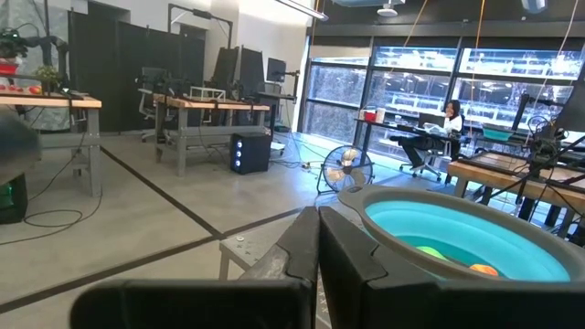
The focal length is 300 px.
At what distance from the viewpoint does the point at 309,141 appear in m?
5.45

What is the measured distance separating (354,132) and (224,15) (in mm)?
2795

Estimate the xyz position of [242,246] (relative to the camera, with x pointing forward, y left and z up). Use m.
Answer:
(0.354, 0.062, -0.094)

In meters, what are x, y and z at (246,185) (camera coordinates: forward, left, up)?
(3.309, 0.535, -0.207)

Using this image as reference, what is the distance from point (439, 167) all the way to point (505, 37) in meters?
1.75

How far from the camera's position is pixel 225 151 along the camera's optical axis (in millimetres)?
4501

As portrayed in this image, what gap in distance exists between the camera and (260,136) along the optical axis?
3.65 meters

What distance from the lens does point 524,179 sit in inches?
55.88

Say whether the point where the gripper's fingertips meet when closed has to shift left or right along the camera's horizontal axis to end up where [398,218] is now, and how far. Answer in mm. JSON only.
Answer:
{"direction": "right", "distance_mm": 122}

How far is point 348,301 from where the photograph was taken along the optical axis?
0.225 ft

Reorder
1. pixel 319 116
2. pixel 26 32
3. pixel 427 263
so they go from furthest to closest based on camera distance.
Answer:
pixel 319 116
pixel 26 32
pixel 427 263

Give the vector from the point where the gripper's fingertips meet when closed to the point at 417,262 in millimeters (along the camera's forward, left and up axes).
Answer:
(124, -88, -57)

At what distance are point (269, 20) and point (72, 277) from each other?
456.0 cm

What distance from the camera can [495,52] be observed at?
11.858 ft

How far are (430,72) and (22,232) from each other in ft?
15.36

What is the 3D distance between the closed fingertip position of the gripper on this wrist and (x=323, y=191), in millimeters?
3345

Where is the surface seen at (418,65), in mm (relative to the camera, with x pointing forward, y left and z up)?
(4231, -1781, 1468)

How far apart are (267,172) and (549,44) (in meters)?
3.58

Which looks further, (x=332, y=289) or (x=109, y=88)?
(x=109, y=88)

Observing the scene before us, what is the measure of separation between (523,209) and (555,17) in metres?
2.98

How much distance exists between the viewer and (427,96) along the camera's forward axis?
4.19m

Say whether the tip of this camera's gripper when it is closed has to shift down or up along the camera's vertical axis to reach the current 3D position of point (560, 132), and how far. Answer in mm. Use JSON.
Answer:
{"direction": "up", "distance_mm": 203}

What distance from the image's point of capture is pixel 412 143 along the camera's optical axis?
12.003ft

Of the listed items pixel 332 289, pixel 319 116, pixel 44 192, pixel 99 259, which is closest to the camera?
pixel 332 289

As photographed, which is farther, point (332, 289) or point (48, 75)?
point (48, 75)

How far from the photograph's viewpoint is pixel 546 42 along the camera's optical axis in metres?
3.31

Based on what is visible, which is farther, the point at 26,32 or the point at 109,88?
the point at 109,88
